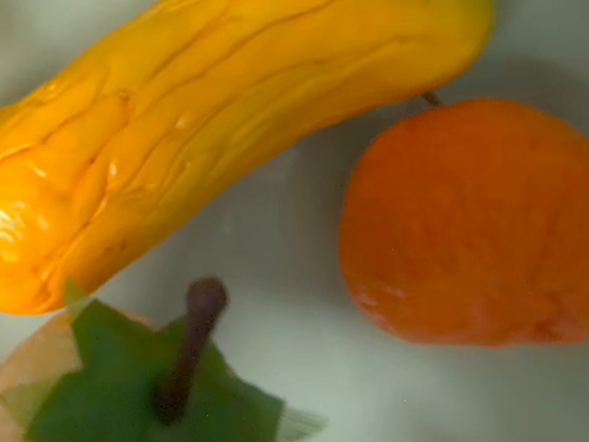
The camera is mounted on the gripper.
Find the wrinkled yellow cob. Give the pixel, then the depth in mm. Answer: (203, 98), 98 mm
